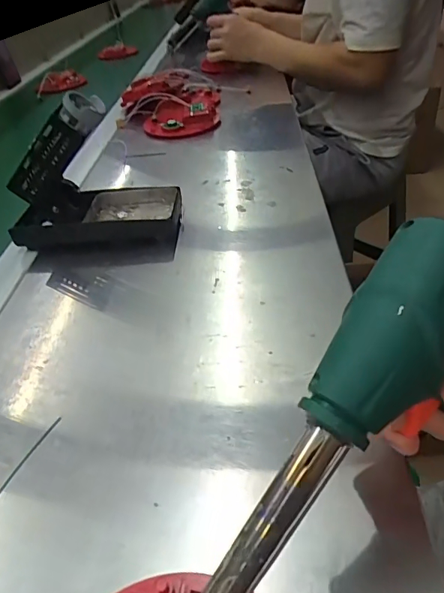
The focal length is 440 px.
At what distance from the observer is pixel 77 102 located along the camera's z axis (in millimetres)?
414

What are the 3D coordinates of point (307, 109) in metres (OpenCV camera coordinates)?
(0.212, -0.461, 1.082)

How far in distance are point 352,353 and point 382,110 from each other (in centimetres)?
95.0

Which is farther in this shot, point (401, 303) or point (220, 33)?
point (220, 33)

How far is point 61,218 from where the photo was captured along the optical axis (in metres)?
0.464

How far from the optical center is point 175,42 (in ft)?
4.925

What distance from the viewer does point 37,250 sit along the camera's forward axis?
0.463 m

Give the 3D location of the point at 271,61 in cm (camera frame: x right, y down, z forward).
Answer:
(11.7, -55.8, 104.3)

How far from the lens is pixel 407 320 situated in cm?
14.6

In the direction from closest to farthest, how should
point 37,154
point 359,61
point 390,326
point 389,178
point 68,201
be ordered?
point 390,326, point 37,154, point 68,201, point 359,61, point 389,178

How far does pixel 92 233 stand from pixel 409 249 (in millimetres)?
357

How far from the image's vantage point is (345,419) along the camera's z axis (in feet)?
0.472

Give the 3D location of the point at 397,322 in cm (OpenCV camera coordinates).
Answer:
(5.9, 0.9, 14.7)

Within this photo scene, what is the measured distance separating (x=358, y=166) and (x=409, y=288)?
0.930m

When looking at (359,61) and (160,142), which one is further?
(359,61)

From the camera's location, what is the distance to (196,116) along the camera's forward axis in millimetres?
719

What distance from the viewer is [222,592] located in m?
0.141

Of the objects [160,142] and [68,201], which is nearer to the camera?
[68,201]

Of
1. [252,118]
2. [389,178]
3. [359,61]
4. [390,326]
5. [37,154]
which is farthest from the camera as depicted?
[389,178]

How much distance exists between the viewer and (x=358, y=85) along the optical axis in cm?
90.4

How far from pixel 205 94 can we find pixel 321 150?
0.294m

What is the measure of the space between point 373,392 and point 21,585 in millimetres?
190
